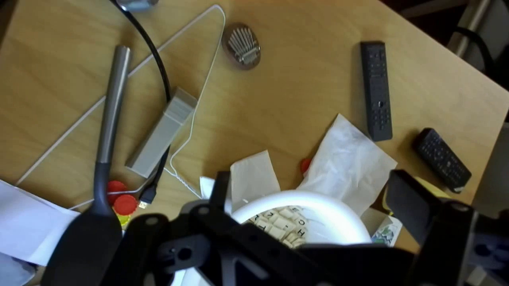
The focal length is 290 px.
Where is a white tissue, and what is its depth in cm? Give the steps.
Position in the image: (350, 167)
Edges: (317, 151), (381, 189)
Size in the image = sqrt((381 - 317)**2 + (189 - 151)**2) = 74 px
True size ~ 14.0 cm
Distance from the camera = focal length * true size / size in the image = 290 * 14.0 / 74 = 54.9 cm
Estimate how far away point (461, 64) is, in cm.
60.7
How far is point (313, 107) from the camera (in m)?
0.50
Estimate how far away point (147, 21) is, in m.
0.41
